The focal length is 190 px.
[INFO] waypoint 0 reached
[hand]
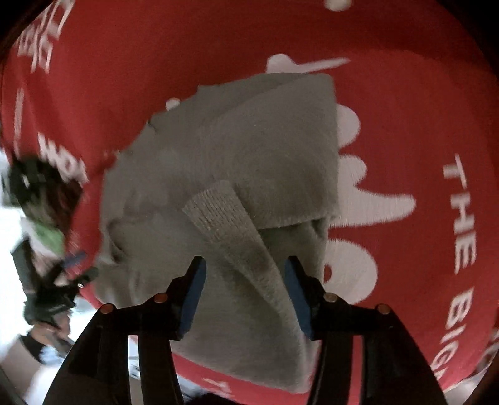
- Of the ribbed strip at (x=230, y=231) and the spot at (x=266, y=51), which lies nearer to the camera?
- The ribbed strip at (x=230, y=231)
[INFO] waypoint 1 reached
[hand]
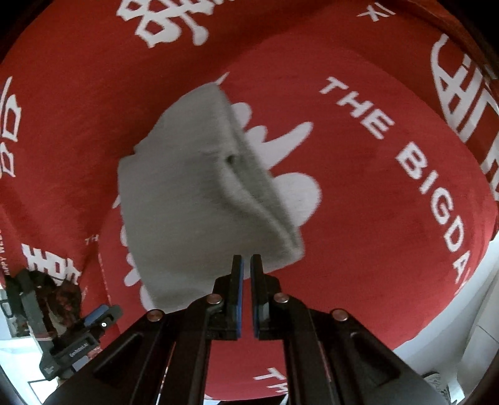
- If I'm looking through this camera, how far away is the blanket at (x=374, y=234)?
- 5.6 inches
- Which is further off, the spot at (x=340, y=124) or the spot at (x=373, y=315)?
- The spot at (x=340, y=124)
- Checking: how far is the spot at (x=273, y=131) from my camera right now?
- 7.9 inches
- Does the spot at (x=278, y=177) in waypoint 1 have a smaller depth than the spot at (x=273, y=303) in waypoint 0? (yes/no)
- No
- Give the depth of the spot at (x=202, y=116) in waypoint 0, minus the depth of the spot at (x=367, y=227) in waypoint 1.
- 3.5 inches
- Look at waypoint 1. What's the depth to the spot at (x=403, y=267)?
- 5.0 inches
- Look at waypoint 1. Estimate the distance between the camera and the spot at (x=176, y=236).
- 7.4 inches
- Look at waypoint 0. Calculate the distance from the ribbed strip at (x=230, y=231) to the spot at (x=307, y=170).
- 3.1 inches
